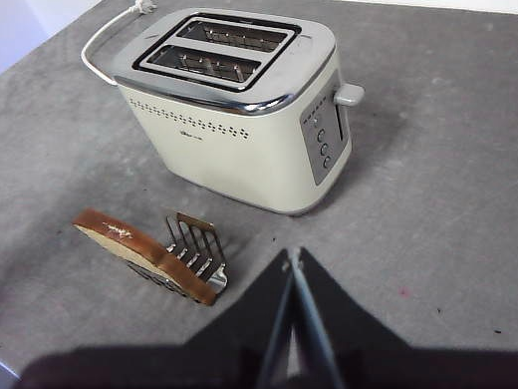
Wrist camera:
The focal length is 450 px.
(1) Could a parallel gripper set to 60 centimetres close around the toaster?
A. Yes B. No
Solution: A.
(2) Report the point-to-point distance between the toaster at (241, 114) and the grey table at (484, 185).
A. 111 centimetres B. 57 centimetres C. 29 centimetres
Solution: C.
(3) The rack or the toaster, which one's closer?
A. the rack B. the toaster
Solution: B.
